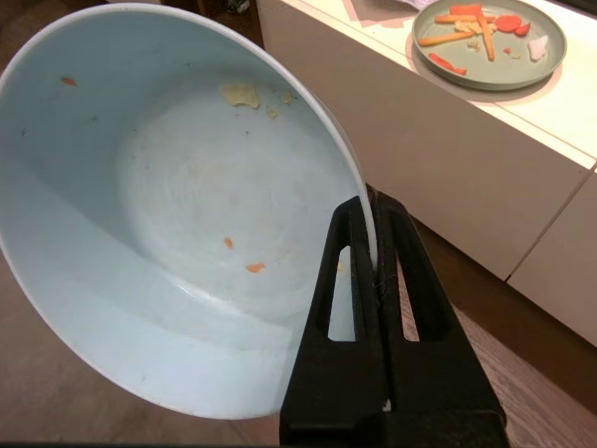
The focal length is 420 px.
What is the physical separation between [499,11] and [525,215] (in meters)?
0.292

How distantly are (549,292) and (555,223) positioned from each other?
0.492ft

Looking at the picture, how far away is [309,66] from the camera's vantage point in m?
0.716

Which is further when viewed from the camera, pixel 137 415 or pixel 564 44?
pixel 137 415

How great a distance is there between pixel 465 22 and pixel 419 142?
0.175 m

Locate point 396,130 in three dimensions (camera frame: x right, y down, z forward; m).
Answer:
(0.152, -0.145, 0.645)

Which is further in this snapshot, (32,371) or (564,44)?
(32,371)

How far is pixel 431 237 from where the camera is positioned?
85.9 centimetres

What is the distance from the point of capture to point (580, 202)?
46.6 cm

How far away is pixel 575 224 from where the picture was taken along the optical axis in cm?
49.3

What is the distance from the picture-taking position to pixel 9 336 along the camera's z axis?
2.745 feet

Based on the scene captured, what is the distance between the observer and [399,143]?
26.03 inches

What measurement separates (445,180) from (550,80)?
195mm

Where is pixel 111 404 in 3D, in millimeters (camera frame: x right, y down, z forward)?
(-323, 312, 750)

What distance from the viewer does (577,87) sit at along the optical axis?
497mm

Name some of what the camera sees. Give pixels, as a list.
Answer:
- small round pale blue-white dish [172,205]

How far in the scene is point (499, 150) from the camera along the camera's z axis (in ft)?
1.682
